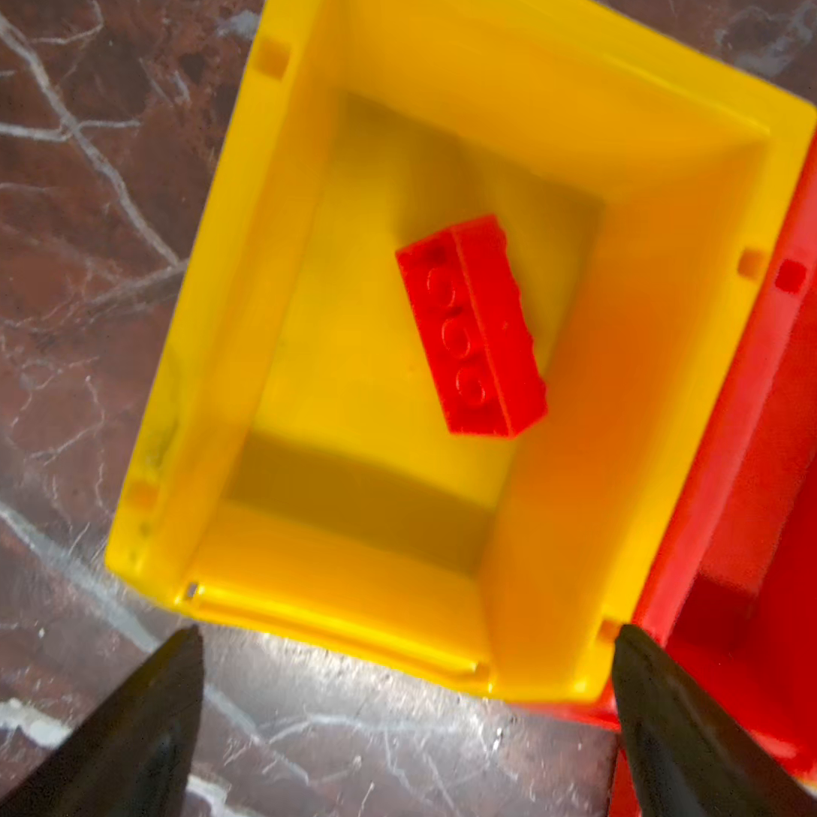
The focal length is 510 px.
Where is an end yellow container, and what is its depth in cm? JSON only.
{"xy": [446, 91], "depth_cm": 14.7}
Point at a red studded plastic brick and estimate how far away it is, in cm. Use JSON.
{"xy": [456, 272], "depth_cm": 16.0}
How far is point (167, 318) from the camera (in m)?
0.180
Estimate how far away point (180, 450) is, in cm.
10.9
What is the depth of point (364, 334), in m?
0.186
